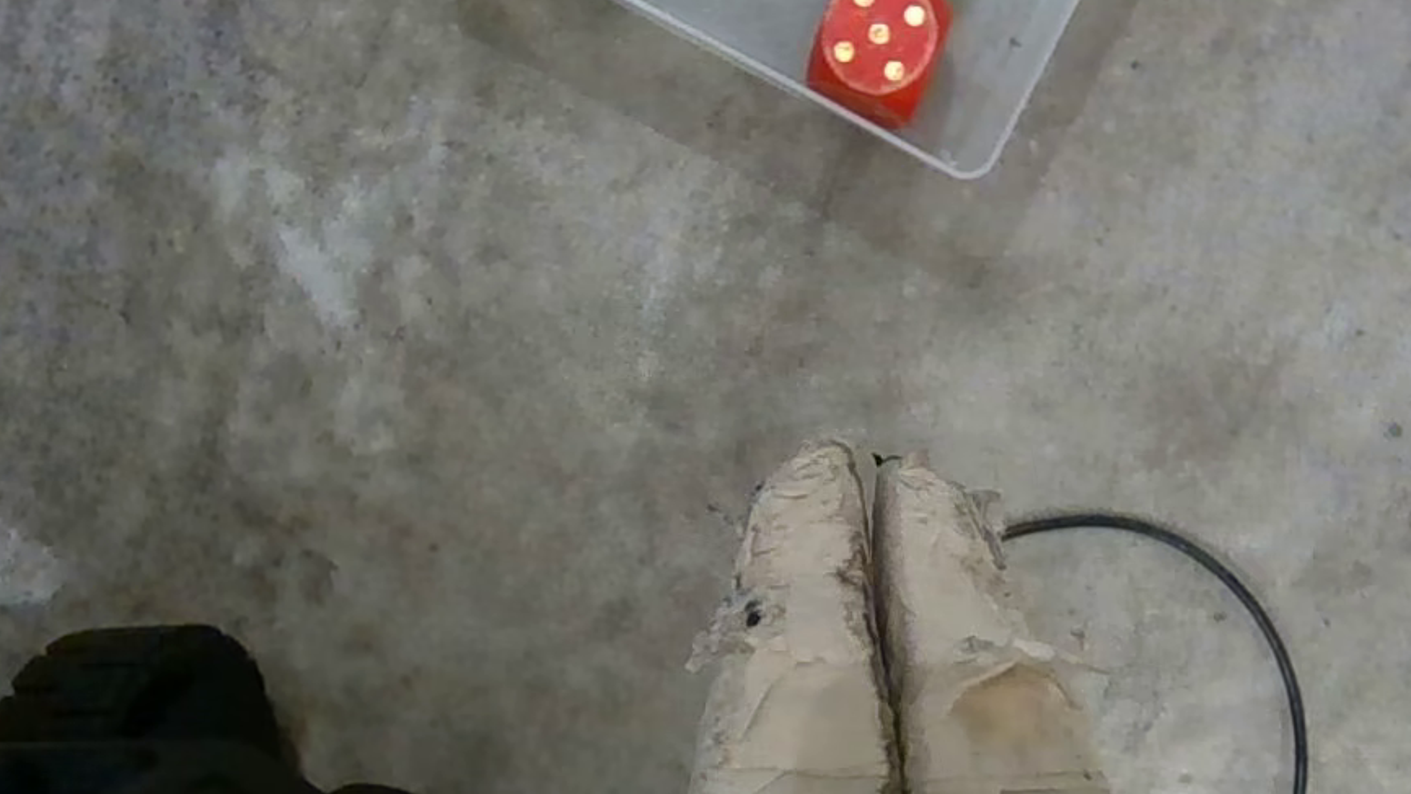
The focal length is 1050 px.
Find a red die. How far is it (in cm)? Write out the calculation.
Location: (882, 30)
Opposite edges: (824, 13), (933, 68)
Span in pixels = sqrt((933 - 824)**2 + (68 - 13)**2) = 122 px
Real span ~ 4.8 cm
Distance from the camera = focal length * real span / span in pixels = 1050 * 4.8 / 122 = 41.3 cm
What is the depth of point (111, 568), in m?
0.54
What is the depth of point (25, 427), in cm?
52.1
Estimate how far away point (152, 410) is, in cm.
51.5
